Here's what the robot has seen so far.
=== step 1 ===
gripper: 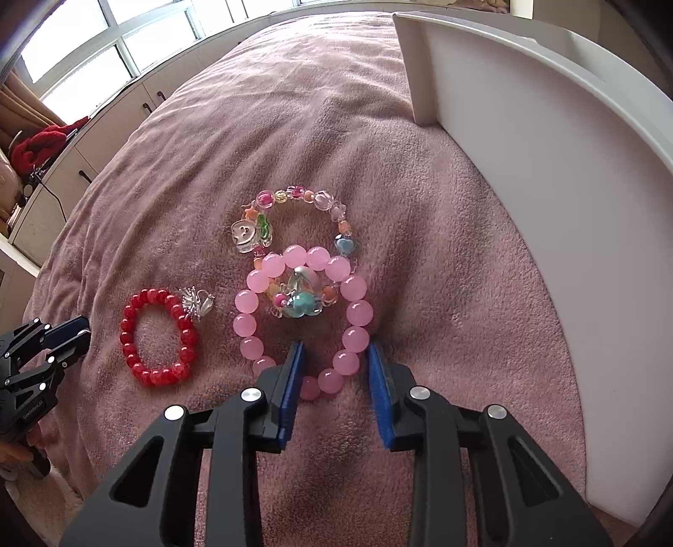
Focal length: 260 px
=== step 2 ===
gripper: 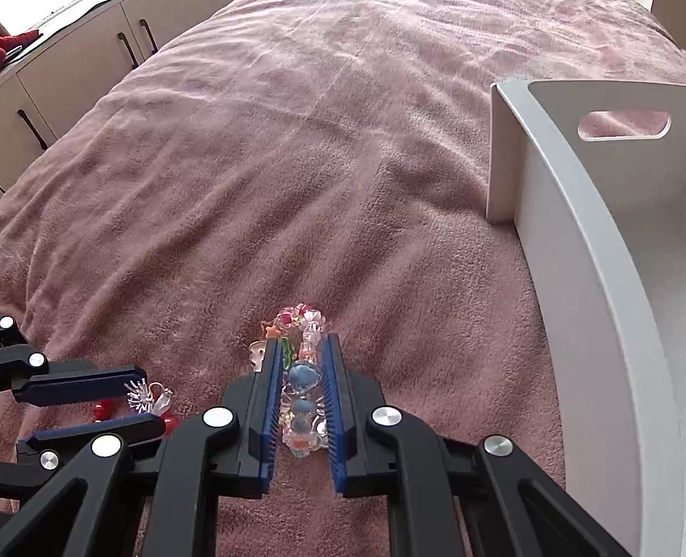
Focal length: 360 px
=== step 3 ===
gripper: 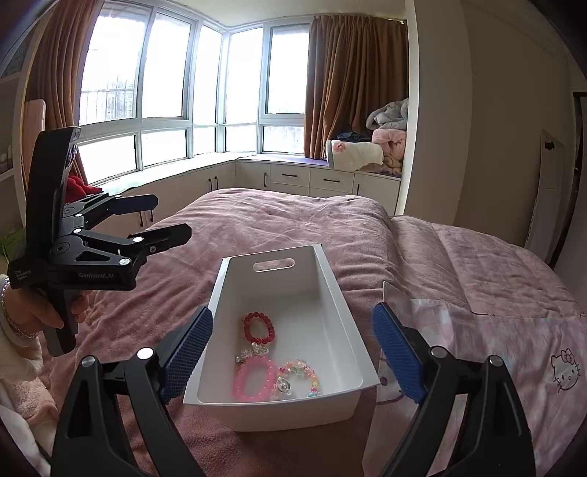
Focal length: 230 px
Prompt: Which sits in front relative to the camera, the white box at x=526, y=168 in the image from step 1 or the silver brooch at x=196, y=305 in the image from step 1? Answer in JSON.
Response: {"value": "white box"}

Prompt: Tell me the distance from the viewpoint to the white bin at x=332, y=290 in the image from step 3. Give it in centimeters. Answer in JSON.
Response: {"value_cm": 29.4}

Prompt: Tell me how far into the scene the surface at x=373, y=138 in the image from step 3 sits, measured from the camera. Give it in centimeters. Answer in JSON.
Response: {"value_cm": 158.0}

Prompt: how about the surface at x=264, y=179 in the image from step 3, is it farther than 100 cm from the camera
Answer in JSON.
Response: {"value": true}

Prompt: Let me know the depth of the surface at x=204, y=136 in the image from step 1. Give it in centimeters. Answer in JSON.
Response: {"value_cm": 20.6}

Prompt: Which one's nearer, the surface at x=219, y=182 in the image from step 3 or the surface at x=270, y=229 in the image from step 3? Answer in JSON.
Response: {"value": "surface at x=270, y=229 in the image from step 3"}

